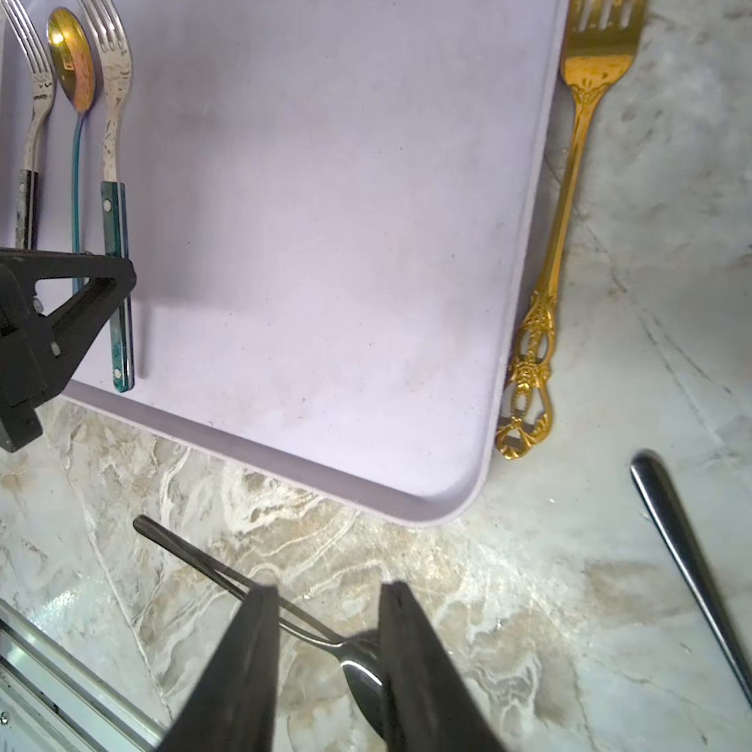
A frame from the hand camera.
From the camera's viewpoint, on which side of the black spoon near <355, 649> is the teal handle near <111, 189> not located: left or right? right
If this photo were flipped top-to-bottom, on which side of centre would the fork near <609, 19> be: left or right? right
If you kept only the pixel columns with index above width / 2, would the teal handle near <111, 189> still be visible? no
For someone standing behind the camera and facing the same way, is the black spoon near <355, 649> to their right or left of the fork near <609, 19>? left
